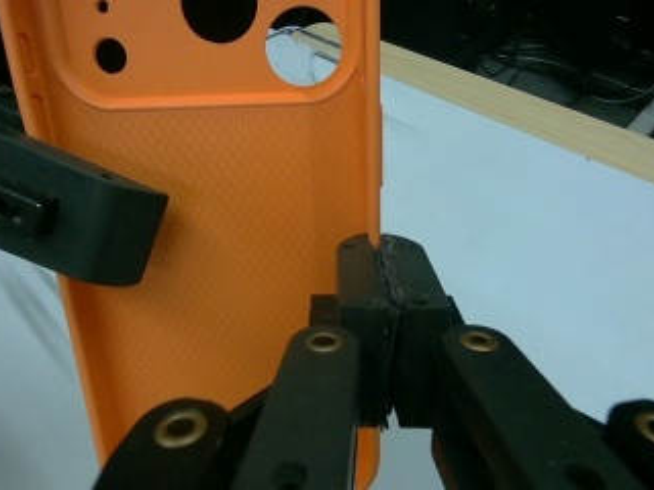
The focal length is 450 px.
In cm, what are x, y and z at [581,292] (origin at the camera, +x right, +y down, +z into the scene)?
(16.0, 3.0, 27.3)

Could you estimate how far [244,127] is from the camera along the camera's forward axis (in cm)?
8.5

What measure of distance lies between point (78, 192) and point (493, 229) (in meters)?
0.280

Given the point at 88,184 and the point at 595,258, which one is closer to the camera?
the point at 88,184

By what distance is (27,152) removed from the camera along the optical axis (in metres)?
0.085

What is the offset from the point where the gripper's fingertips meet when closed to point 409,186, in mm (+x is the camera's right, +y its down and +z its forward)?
(53, -52, 235)

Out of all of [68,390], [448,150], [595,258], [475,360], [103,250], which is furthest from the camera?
[448,150]

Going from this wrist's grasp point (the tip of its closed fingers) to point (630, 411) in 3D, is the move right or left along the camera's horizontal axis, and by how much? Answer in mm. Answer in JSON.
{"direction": "right", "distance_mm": 28}

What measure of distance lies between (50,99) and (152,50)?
26mm

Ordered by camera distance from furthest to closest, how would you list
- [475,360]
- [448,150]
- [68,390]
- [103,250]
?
1. [448,150]
2. [68,390]
3. [103,250]
4. [475,360]

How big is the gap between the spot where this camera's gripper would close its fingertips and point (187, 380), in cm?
5.9

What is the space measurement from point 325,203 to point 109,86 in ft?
0.182

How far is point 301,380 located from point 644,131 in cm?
168.6

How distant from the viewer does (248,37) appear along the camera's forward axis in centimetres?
9.5

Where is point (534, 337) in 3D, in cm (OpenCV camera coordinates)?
(12.1, 5.4, 25.5)

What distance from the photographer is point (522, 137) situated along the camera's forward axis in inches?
14.97

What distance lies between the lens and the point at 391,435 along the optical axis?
22.4 cm

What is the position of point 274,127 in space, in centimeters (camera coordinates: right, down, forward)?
(-1.0, -2.3, 8.5)

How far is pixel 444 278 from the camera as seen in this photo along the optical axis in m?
0.286

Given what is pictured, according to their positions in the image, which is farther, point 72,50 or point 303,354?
point 72,50

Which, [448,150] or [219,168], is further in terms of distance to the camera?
[448,150]

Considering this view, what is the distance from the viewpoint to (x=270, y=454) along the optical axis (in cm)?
4.9

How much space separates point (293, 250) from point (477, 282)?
0.703 feet

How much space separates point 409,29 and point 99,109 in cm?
160.2

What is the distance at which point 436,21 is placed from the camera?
58.20 inches

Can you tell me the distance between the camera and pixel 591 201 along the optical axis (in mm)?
326

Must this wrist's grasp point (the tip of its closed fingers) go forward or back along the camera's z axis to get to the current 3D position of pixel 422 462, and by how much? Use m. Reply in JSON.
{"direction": "forward", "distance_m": 0.102}
